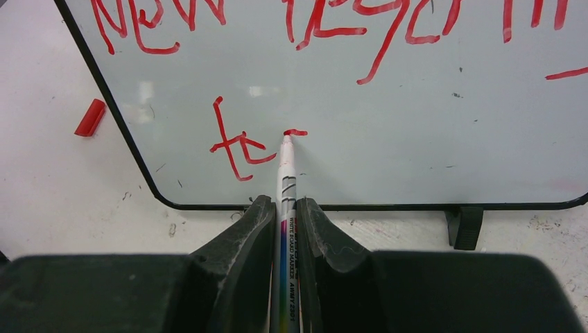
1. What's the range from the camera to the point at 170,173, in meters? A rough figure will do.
0.21 m.
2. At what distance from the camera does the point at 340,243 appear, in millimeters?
85 mm.
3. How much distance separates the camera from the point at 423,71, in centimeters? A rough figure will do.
15 cm.
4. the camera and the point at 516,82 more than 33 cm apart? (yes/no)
No.
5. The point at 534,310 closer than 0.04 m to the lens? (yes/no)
Yes.
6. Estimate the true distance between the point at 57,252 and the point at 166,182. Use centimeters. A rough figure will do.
15 cm.
